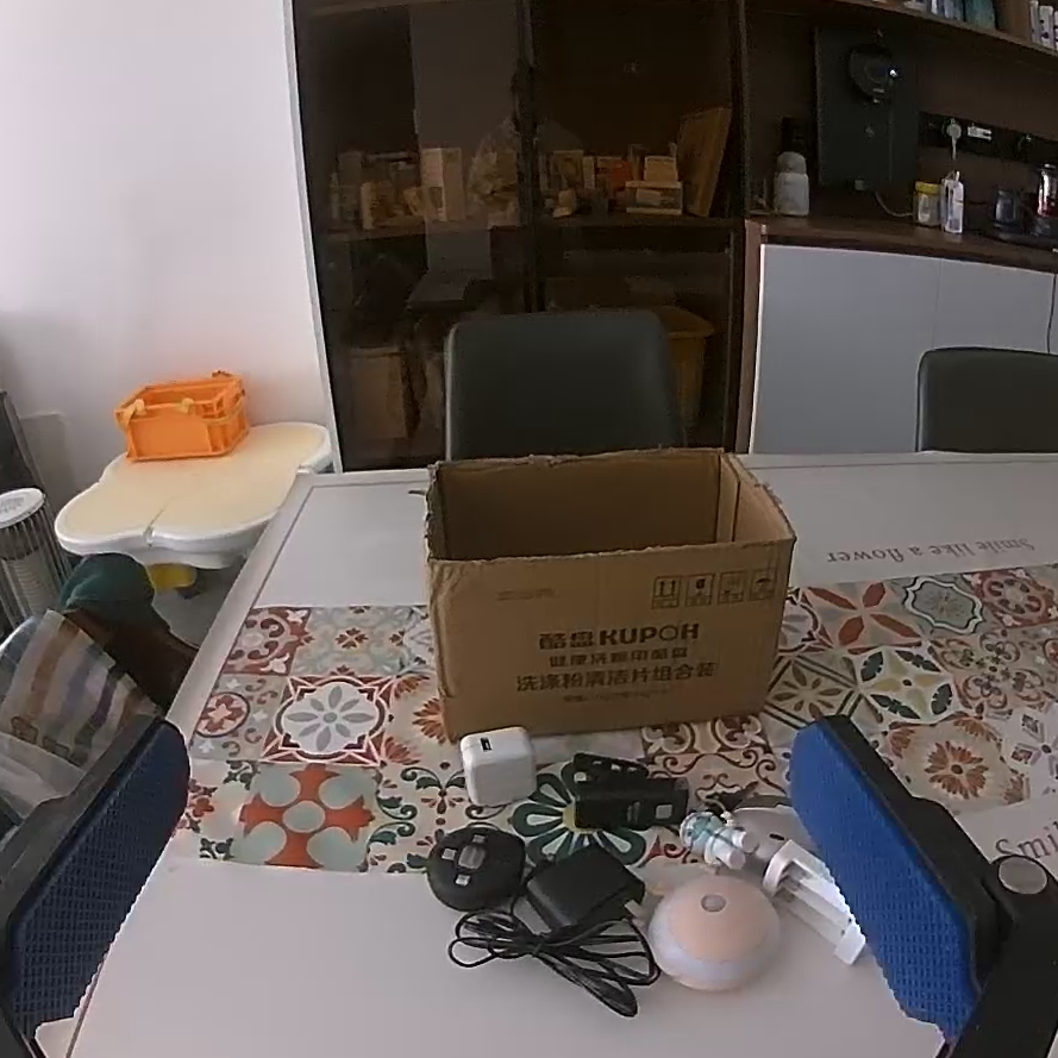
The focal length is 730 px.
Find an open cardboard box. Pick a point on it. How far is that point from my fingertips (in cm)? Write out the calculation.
Where the fingertips would meet: at (488, 703), depth ≈ 13.1 cm
Open cardboard box: at (606, 609), depth ≈ 44.7 cm
Forward = object depth - fingertip depth = 44.7 - 13.1 = 31.6 cm
Right of the fingertips ≈ 7.2 cm
Down from the fingertips ≈ 2.5 cm
Total distance = sqrt(forward^2 + right^2 + down^2) = sqrt(31.6^2 + 7.2^2 + 2.5^2) = 32.5 cm
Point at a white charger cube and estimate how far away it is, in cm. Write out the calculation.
Location: (495, 764)
Edge pixels: (463, 773), (534, 762)
Apparent size = sqrt((534 - 463)^2 + (773 - 762)^2) = 72 px
Real size ≈ 4.6 cm
Depth = focal length * real size / apparent size = 730 * 4.6 / 72 = 46.6 cm
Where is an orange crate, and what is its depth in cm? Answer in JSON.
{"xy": [183, 419], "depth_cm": 163.2}
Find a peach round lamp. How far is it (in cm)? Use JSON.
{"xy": [713, 931], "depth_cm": 32.4}
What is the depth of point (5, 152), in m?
1.524
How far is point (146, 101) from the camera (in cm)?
149.6
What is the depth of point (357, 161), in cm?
131.3
